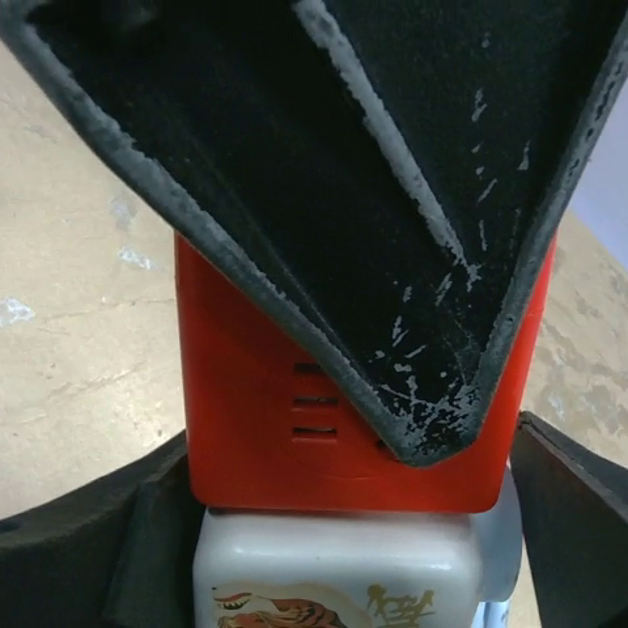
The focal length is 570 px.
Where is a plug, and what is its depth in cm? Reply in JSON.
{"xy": [336, 576], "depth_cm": 9.7}
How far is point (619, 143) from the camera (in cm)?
59.1
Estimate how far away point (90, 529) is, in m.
0.073
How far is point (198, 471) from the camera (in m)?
0.094
